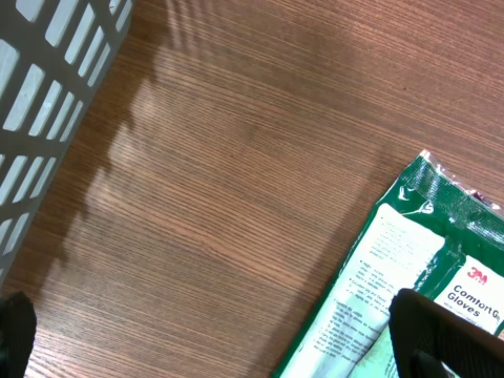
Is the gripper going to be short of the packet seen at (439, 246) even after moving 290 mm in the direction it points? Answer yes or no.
no
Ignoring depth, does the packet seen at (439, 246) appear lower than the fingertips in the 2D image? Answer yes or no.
no
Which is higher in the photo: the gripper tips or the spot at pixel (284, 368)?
the gripper tips
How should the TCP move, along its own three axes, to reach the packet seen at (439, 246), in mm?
164 mm to the right, 72 mm down, 132 mm forward
